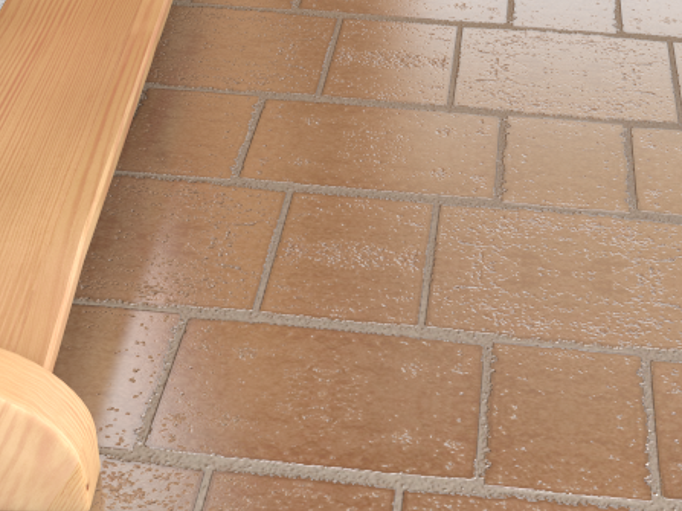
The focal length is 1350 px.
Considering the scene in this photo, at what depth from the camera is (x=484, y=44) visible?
333 cm

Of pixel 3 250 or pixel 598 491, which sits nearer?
pixel 598 491

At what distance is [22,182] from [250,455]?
68 centimetres

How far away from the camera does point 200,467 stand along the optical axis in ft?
6.94

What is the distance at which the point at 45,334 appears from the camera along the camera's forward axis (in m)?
2.07

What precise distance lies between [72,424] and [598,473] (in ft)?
2.69

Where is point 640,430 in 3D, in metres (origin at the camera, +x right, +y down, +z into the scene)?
(0.49, 0.29, 2.20)

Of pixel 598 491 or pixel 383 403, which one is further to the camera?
pixel 383 403

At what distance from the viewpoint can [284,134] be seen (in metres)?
2.96

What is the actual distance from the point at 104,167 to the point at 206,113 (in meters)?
0.60

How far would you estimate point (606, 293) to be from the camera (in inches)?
98.7

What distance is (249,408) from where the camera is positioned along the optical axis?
2231mm

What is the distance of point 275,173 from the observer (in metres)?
2.83

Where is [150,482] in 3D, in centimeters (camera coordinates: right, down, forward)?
(-30, 35, 209)

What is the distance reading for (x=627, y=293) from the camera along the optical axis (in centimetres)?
251

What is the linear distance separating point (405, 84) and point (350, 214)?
0.56m

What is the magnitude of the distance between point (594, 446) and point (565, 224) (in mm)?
641

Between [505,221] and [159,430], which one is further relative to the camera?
[505,221]

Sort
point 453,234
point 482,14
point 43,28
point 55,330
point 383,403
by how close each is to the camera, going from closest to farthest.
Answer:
point 55,330, point 383,403, point 453,234, point 43,28, point 482,14

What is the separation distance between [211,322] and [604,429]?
72 cm

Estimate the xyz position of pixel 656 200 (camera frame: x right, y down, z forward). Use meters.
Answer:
(0.65, -0.11, 2.77)

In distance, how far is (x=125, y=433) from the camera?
7.14 feet

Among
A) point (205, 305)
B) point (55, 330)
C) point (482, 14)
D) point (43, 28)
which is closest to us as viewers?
point (55, 330)
